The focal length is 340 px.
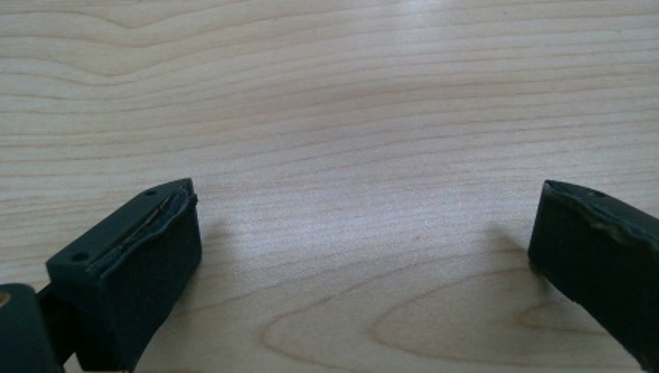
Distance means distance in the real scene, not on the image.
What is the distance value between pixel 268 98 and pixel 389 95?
0.044 m

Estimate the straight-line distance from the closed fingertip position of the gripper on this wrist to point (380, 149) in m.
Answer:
0.016

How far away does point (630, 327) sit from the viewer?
0.209 feet

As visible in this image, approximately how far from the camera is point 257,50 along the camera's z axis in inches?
5.24

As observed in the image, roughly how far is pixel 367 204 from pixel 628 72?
11.4 cm

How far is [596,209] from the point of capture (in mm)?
69

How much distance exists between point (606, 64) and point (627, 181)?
50mm

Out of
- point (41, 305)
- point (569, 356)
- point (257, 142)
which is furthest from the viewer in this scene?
point (257, 142)

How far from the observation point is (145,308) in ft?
0.215

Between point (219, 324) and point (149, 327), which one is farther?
point (219, 324)

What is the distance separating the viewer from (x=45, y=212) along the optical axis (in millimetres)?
108

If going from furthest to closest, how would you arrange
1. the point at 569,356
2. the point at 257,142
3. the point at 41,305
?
the point at 257,142, the point at 569,356, the point at 41,305

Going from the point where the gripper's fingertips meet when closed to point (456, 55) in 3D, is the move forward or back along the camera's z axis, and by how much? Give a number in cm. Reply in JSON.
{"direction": "forward", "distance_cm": 1.9}

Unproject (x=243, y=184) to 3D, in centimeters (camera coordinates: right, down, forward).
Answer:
(-2.8, -0.1, 11.0)

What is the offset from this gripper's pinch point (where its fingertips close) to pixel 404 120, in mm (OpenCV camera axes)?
(17, -25, 8)

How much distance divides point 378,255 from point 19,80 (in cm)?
15.0

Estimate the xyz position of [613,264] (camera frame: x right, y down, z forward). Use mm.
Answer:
(55, 15, 65)

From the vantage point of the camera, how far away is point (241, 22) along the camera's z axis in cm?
13.9

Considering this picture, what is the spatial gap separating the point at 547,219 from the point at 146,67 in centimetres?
14.4

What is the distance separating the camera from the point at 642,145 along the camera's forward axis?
0.374 feet

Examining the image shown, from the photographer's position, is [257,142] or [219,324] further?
[257,142]

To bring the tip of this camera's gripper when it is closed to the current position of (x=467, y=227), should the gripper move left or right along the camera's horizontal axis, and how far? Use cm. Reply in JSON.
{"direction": "right", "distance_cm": 3.2}

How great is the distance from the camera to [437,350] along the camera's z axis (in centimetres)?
9.0

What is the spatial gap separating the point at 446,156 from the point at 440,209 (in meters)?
0.019

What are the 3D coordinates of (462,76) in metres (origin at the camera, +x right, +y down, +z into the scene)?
(0.050, -0.041, 0.127)

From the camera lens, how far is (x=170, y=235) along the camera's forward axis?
0.072 metres
